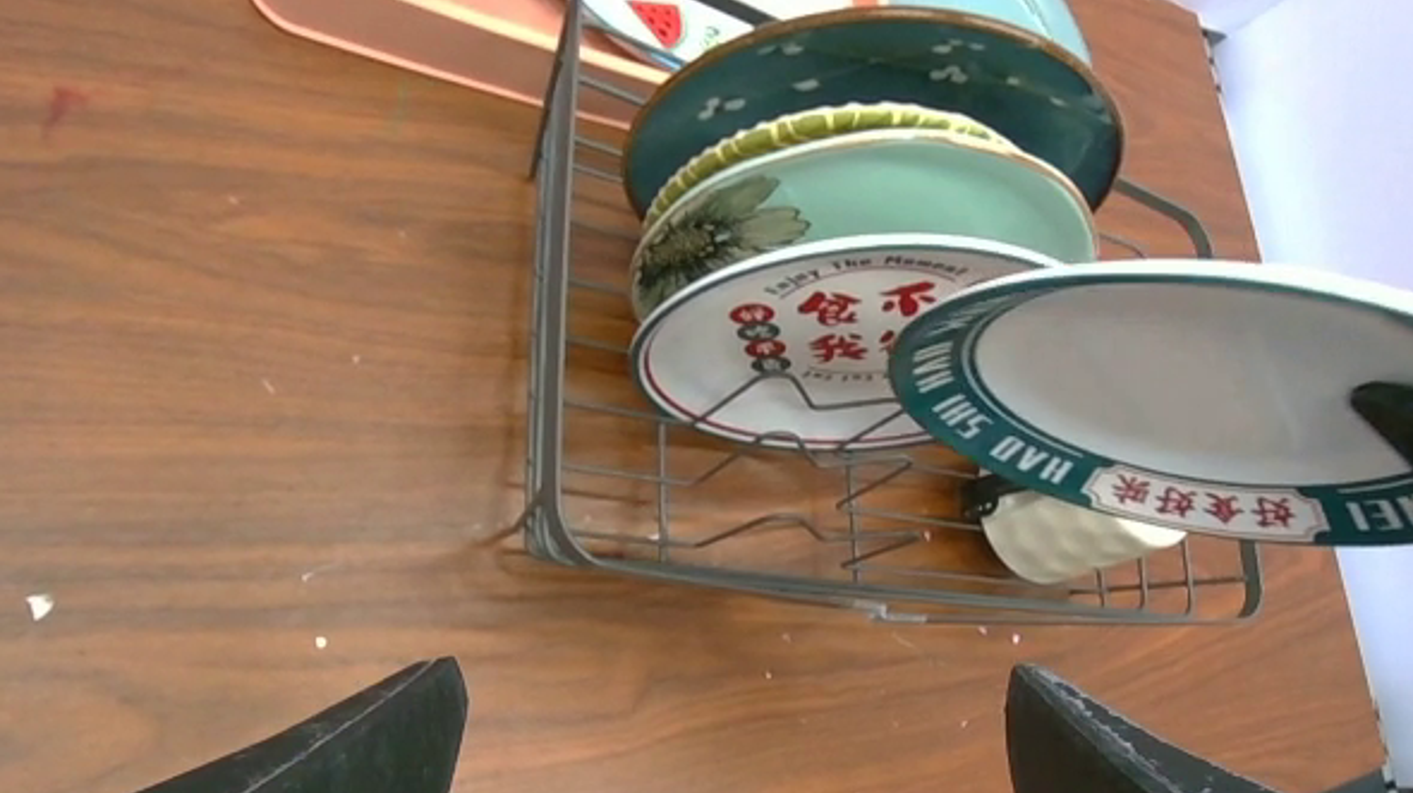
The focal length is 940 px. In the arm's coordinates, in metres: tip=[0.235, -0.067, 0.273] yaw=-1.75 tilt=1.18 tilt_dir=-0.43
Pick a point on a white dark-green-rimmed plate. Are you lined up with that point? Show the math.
White dark-green-rimmed plate: pixel (1174, 394)
Going straight down, the gripper lands at: (402, 737)
Gap right in the picture ≈ 0.191 m
Gap up in the picture ≈ 0.109 m
Picture right, in the arm's axes = (cos(yaw), sin(yaw)) = (cos(-1.75), sin(-1.75)) = (-0.178, -0.984)
Picture up, in the arm's axes = (-sin(yaw), cos(yaw)) = (0.984, -0.178)
Move = gap right × picture right + gap up × picture up = 0.191 × (-0.178, -0.984) + 0.109 × (0.984, -0.178) = (0.073, -0.207) m
Goal = tip + move = (0.235, -0.067) + (0.073, -0.207) = (0.308, -0.274) m
Distance to move = √(0.073² + (-0.207)²) = 0.219 m
Lined up (within 0.02 m)? 0.219 ≥ 0.02, so no
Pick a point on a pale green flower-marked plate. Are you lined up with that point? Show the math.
Pale green flower-marked plate: pixel (880, 178)
Going straight down, the gripper lands at: (402, 737)
Gap right in the picture ≈ 0.116 m
Gap up in the picture ≈ 0.198 m
Picture right, in the arm's axes = (cos(yaw), sin(yaw)) = (cos(-1.75), sin(-1.75)) = (-0.178, -0.984)
Picture up, in the arm's axes = (-sin(yaw), cos(yaw)) = (0.984, -0.178)
Move = gap right × picture right + gap up × picture up = 0.116 × (-0.178, -0.984) + 0.198 × (0.984, -0.178) = (0.174, -0.149) m
Goal = tip + move = (0.235, -0.067) + (0.174, -0.149) = (0.409, -0.216) m
Distance to move = √(0.174² + (-0.149)²) = 0.229 m
Lined up (within 0.02 m)? 0.229 ≥ 0.02, so no
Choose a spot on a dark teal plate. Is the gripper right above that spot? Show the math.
Dark teal plate: pixel (940, 58)
Going straight down, the gripper lands at: (402, 737)
Gap right in the picture ≈ 0.130 m
Gap up in the picture ≈ 0.243 m
Picture right, in the arm's axes = (cos(yaw), sin(yaw)) = (cos(-1.75), sin(-1.75)) = (-0.178, -0.984)
Picture up, in the arm's axes = (-sin(yaw), cos(yaw)) = (0.984, -0.178)
Move = gap right × picture right + gap up × picture up = 0.130 × (-0.178, -0.984) + 0.243 × (0.984, -0.178) = (0.216, -0.171) m
Goal = tip + move = (0.235, -0.067) + (0.216, -0.171) = (0.451, -0.238) m
Distance to move = √(0.216² + (-0.171)²) = 0.275 m
Lined up (within 0.02 m)? 0.275 ≥ 0.02, so no
